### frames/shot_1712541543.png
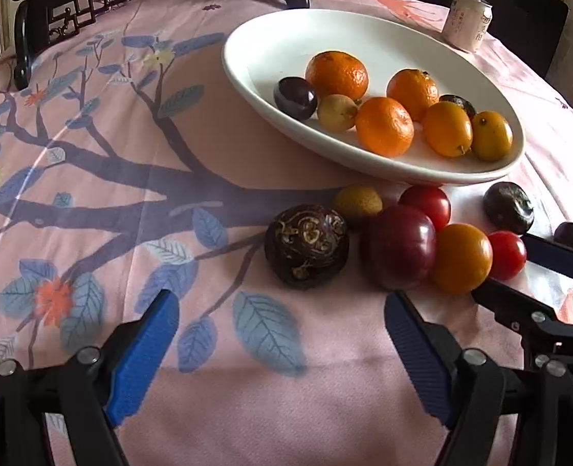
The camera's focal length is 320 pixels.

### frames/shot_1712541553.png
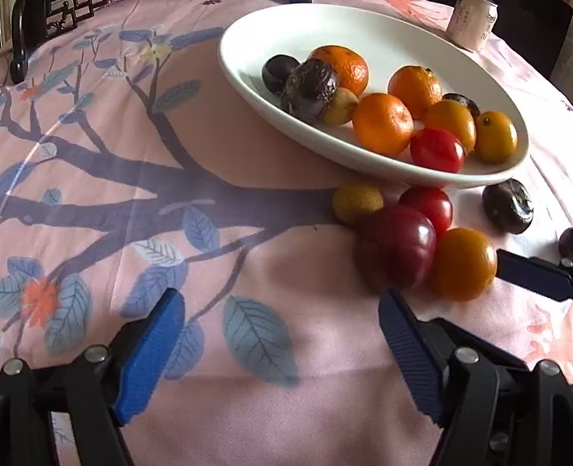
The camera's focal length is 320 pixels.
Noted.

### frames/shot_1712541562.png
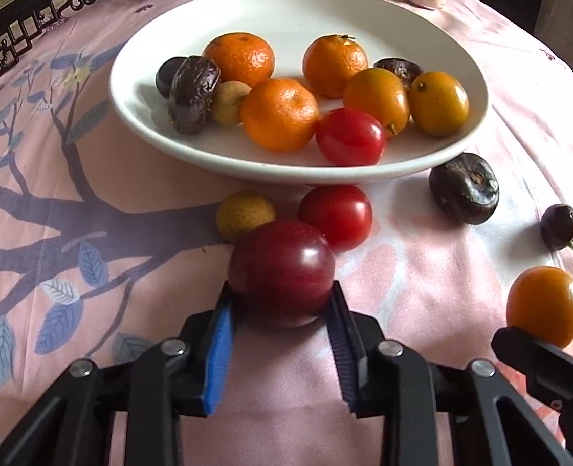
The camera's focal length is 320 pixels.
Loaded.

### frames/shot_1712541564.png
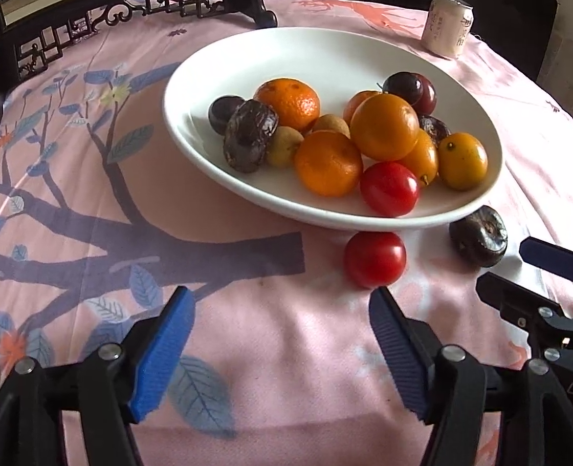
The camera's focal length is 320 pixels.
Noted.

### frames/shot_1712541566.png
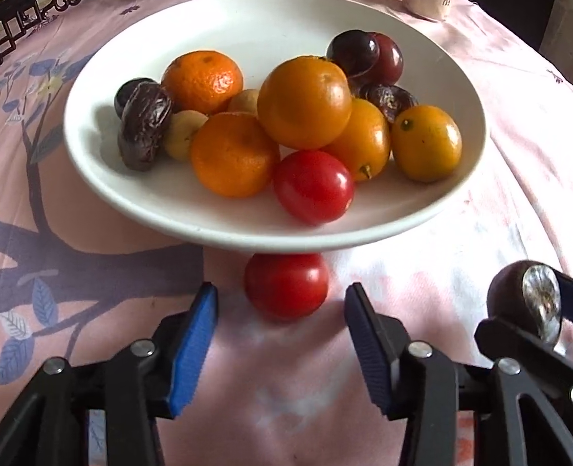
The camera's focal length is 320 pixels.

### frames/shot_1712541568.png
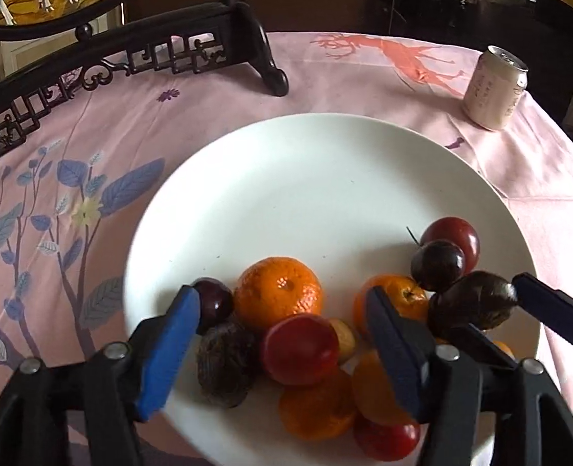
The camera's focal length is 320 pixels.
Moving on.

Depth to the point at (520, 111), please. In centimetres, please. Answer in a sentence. Its depth is about 33.2 centimeters.
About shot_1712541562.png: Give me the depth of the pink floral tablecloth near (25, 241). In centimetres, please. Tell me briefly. Somewhere near 13.9 centimeters.
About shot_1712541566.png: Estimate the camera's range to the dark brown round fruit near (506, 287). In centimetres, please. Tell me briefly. Approximately 9.5 centimeters.
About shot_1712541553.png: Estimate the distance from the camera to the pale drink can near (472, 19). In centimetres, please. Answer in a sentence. The camera is 31.0 centimeters from the pale drink can near (472, 19).
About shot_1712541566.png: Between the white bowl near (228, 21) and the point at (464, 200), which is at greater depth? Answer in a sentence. The white bowl near (228, 21) is deeper.
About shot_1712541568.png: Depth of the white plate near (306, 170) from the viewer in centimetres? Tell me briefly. Roughly 23.5 centimeters from the viewpoint.
